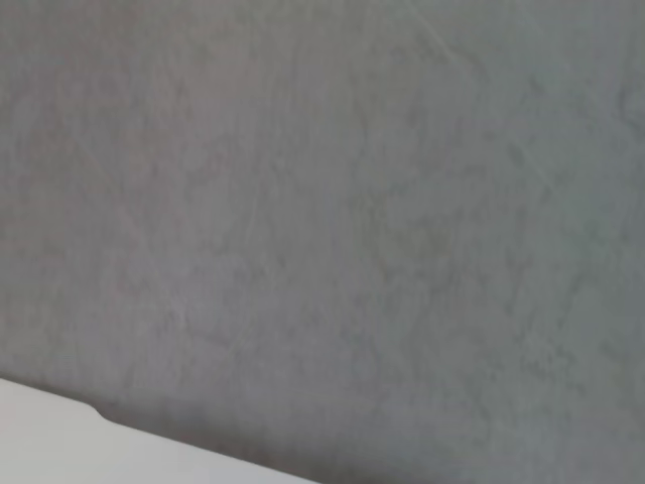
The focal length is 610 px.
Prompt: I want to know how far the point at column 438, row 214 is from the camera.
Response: 521 millimeters

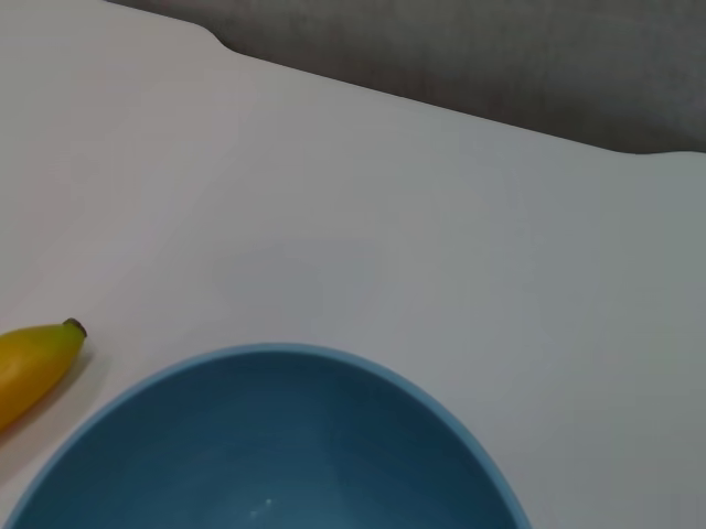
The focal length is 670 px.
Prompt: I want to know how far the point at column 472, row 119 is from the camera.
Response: 489 millimeters

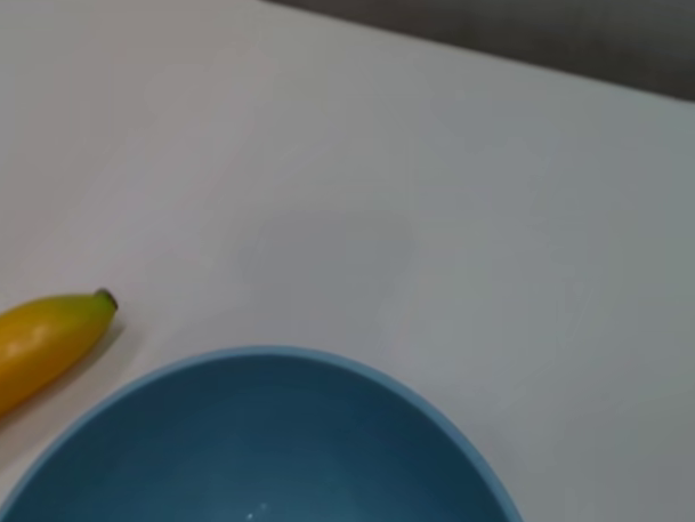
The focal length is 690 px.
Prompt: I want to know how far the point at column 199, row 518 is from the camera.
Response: 260 millimeters

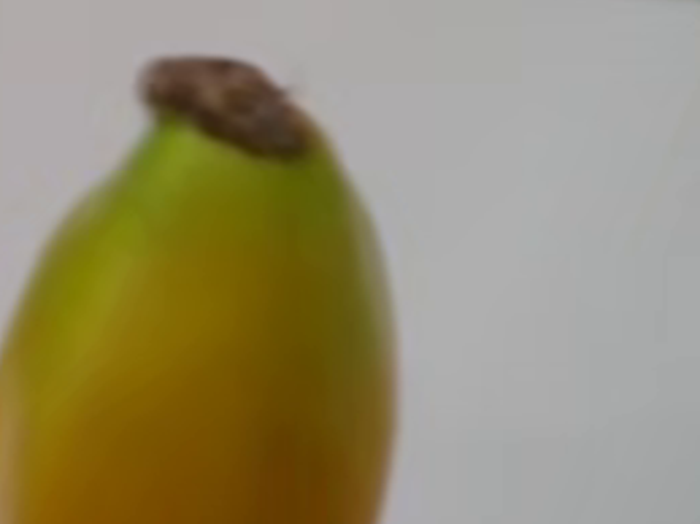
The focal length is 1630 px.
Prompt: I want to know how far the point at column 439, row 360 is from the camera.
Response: 399 millimeters

